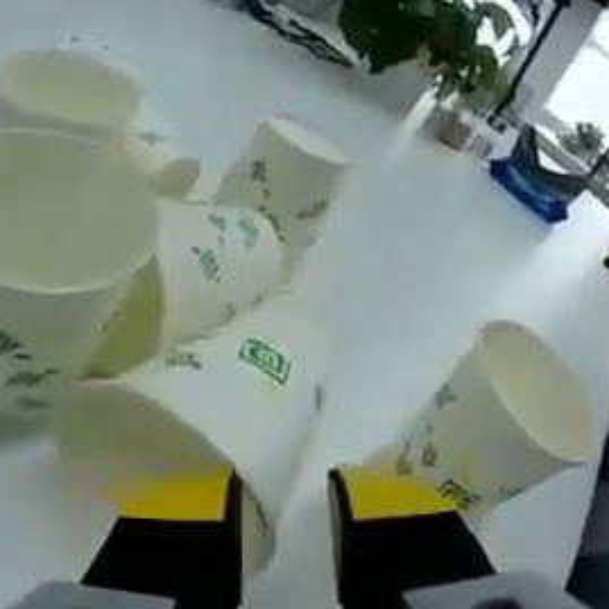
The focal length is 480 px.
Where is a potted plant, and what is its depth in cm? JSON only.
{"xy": [410, 14], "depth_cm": 72.6}
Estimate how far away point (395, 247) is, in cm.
39.9
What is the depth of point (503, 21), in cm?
75.3
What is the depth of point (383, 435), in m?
0.226
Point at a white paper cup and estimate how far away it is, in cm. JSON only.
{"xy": [284, 177], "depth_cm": 24.0}
